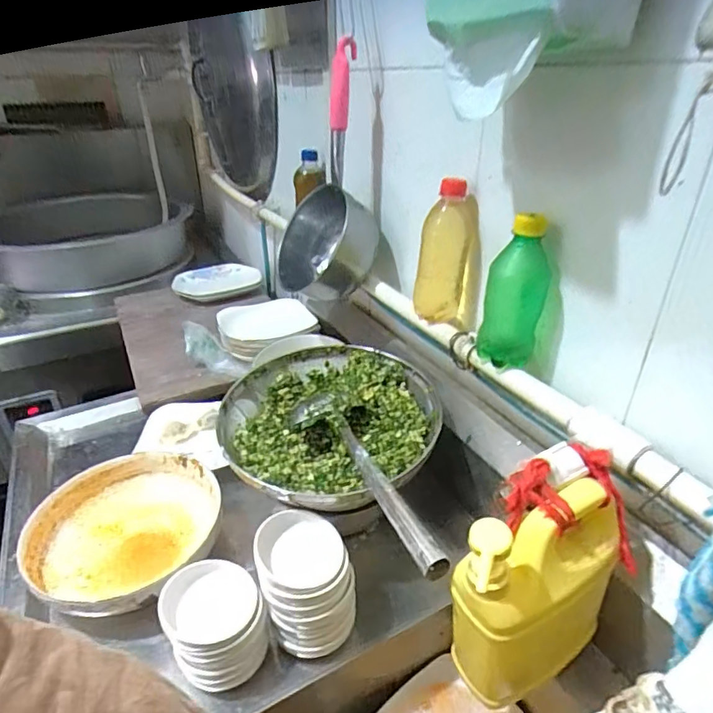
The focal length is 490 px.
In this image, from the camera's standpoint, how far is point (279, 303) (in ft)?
3.526

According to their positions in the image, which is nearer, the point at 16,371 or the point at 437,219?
the point at 437,219

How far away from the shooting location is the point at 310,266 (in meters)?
0.884

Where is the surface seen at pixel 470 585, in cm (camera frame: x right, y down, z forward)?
(8.7, 17.6, 37.5)

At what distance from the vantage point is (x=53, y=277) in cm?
132.9

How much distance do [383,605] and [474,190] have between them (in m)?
0.488

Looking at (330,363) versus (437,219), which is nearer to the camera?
(437,219)

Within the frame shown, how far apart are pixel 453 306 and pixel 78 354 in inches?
39.48

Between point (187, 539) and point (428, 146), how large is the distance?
2.109 ft

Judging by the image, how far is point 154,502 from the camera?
2.218 feet

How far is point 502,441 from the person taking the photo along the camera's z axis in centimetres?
60.9

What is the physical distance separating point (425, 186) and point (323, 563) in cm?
55.4

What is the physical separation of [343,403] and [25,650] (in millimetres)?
409

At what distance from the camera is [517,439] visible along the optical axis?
1.934 feet

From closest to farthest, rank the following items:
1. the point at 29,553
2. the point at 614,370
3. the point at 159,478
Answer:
the point at 614,370, the point at 29,553, the point at 159,478

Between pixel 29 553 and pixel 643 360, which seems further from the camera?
pixel 29 553

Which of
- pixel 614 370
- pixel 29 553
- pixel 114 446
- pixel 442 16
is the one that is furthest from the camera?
pixel 114 446

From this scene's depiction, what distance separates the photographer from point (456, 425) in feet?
2.223

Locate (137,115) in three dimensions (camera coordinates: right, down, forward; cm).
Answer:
(-70.8, -78.0, 158.4)

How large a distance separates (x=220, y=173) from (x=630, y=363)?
1.339 m

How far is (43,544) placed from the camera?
1.976ft

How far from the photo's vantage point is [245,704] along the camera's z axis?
1.537ft

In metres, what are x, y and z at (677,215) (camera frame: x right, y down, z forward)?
(0.255, -0.112, 0.389)
